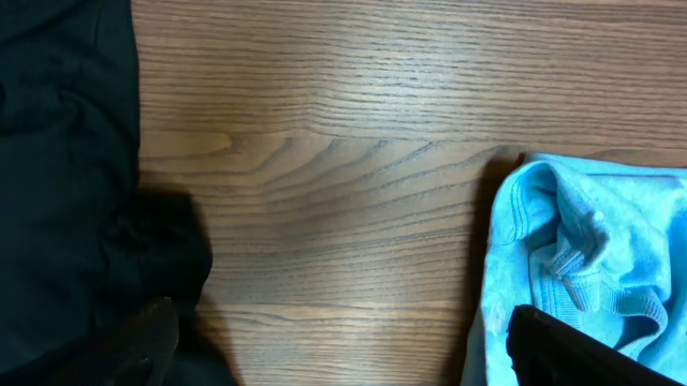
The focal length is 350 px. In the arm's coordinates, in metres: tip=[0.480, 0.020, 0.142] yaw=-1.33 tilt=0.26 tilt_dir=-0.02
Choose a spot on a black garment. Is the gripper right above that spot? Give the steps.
Black garment: pixel (103, 247)
Going straight down, the gripper lands at: (328, 198)
Offset right in the picture ≈ -0.134 m
Offset up in the picture ≈ -0.023 m
Picture right, in the arm's axes = (cos(yaw), sin(yaw)) = (cos(-1.33), sin(-1.33)) = (0.238, -0.971)
Picture up, in the arm's axes = (-sin(yaw), cos(yaw)) = (0.971, 0.238)
Move = offset right × picture right + offset up × picture up = -0.134 × (0.238, -0.971) + (-0.023) × (0.971, 0.238) = (-0.054, 0.125) m
Target = tip + move = (0.480, 0.020) + (-0.054, 0.125) = (0.426, 0.145) m
Distance to move = √((-0.054)² + 0.125²) = 0.136 m
Lined up (within 0.02 m)? 0.136 ≥ 0.02, so no
